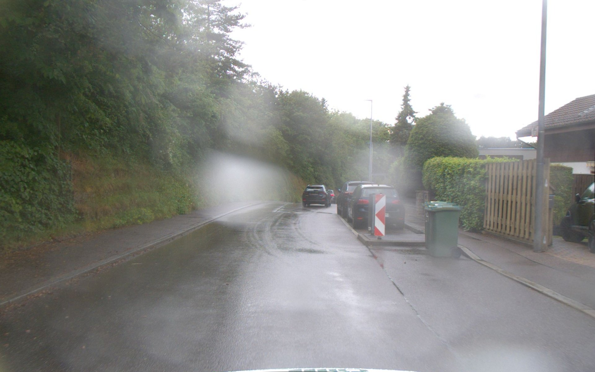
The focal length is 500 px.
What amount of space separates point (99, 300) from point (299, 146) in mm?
58721

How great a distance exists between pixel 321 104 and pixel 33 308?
6946cm

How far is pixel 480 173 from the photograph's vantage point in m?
14.4

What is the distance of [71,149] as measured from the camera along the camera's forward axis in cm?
1310

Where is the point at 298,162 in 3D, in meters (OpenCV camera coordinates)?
(-0.54, -2.96, 76.38)

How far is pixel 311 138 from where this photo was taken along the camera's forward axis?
74.7m

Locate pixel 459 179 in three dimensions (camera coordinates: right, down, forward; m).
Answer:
(4.90, -0.12, 15.58)

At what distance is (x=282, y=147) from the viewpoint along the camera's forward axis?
64.1m

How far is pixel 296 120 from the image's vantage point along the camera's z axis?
237 feet

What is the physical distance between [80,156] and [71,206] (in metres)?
2.28

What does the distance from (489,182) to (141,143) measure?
1233 cm

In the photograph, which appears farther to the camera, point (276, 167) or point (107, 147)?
point (276, 167)

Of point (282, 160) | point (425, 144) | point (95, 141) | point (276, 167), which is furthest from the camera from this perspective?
point (282, 160)

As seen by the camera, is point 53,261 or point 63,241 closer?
point 53,261

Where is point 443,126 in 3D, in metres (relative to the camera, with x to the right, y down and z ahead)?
(6.25, -2.37, 22.11)

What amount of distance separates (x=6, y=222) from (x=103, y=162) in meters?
5.63

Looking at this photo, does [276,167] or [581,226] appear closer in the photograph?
[581,226]

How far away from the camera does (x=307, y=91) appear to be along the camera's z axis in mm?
74632

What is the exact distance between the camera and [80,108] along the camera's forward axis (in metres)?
13.7

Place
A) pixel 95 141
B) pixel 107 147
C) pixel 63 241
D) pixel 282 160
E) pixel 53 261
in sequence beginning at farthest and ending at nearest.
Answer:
pixel 282 160 > pixel 107 147 > pixel 95 141 > pixel 63 241 > pixel 53 261

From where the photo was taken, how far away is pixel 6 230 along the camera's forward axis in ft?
31.1

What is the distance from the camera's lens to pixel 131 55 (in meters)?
8.40

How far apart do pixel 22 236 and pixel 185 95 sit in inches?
590
